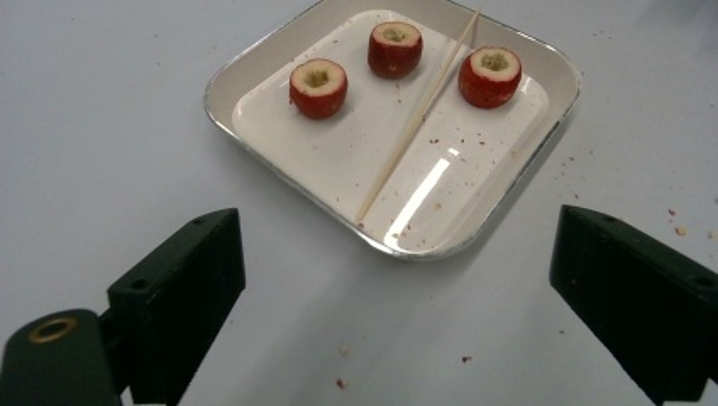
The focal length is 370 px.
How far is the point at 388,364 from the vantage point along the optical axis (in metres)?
0.136

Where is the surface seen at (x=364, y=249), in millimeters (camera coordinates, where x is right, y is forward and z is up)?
(2, 159, -20)

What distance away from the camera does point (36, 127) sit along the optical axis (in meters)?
0.194

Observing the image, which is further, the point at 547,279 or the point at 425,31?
the point at 425,31

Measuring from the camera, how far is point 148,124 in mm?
195

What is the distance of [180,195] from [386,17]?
16.6 cm

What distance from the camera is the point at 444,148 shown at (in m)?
0.181

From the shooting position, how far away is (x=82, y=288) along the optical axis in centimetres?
15.1

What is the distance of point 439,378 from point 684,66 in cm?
23.2

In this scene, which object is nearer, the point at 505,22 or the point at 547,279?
the point at 547,279

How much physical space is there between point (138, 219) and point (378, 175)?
112 mm

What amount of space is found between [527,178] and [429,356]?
0.097 meters

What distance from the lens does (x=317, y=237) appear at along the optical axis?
0.162 metres

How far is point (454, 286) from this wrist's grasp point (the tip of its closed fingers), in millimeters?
54

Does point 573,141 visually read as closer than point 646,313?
No

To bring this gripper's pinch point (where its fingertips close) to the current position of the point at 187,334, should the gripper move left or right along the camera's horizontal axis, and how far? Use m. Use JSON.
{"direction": "left", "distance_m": 0.042}

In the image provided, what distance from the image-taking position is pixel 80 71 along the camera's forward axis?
21.5 cm

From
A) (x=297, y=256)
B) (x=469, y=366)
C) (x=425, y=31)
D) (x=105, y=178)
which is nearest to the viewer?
(x=469, y=366)

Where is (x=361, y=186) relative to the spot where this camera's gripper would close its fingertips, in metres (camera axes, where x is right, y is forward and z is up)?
(-0.009, 0.057, 0.015)

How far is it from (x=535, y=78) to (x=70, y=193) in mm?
248

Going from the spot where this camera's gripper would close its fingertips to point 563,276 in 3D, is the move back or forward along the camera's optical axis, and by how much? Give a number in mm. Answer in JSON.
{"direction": "back", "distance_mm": 23}

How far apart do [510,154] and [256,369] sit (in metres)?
0.148

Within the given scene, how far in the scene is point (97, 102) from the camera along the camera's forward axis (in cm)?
20.3

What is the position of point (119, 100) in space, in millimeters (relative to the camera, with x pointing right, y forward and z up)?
(-134, 204, 57)

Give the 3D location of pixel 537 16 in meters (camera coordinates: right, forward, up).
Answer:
(0.117, 0.240, 0.124)

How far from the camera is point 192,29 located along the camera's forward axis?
0.770 feet

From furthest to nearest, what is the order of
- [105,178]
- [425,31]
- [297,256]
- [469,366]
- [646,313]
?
[425,31] > [105,178] > [297,256] > [469,366] > [646,313]
